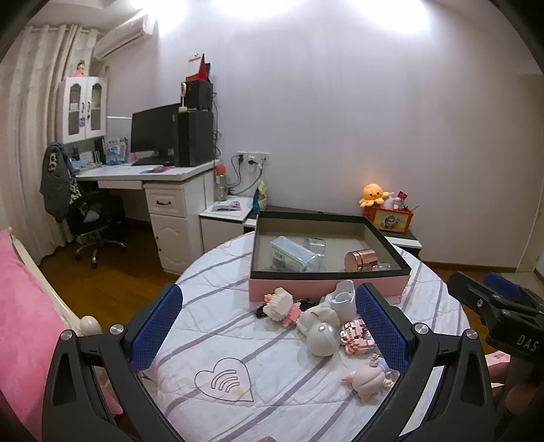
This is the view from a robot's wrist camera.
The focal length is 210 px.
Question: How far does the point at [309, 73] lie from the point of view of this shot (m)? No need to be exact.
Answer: That's 1.16 m.

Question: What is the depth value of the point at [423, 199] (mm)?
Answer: Its depth is about 1312 mm.

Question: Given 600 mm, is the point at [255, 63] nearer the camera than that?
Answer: no

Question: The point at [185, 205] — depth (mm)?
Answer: Somewhere near 1148 mm.

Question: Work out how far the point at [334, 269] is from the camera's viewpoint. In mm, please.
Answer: About 391 mm.

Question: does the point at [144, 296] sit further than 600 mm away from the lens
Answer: yes

